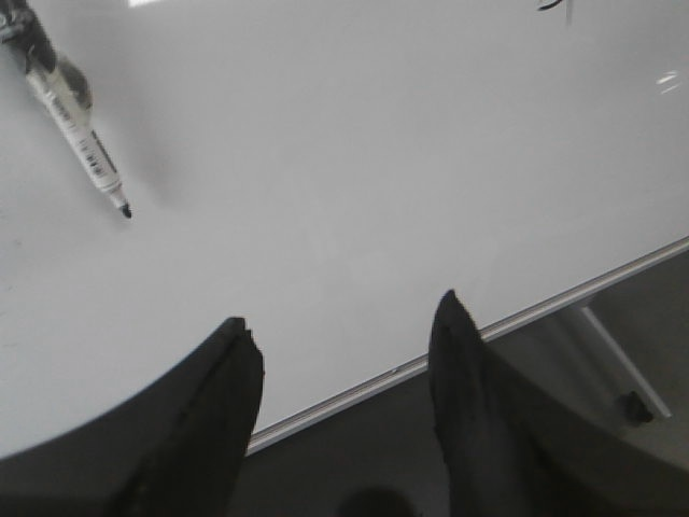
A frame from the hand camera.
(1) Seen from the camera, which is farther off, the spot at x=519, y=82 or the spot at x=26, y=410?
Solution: the spot at x=519, y=82
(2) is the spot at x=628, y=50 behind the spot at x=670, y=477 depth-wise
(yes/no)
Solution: yes
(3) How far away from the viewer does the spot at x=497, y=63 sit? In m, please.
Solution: 0.420 metres
